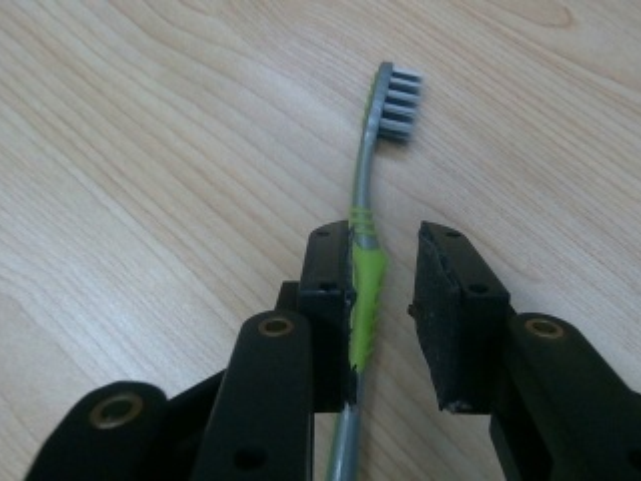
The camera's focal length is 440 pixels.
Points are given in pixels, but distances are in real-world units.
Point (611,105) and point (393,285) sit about 0.11 m from each other.
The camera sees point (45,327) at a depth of 0.14 m.
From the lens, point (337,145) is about 0.16 m away.
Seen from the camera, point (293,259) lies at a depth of 0.15 m.
